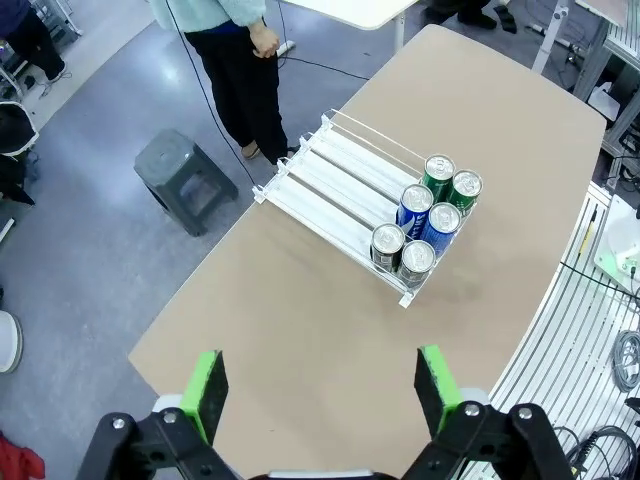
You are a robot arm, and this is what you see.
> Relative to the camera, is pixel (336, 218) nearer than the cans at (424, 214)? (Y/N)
N
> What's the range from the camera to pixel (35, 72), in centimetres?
roughly 267.5 centimetres
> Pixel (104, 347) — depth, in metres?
roughly 1.544 metres
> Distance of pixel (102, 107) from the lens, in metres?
roughly 2.217 metres
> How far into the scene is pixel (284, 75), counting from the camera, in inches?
roughly 82.1 inches
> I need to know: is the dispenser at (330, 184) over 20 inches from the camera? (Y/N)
Y
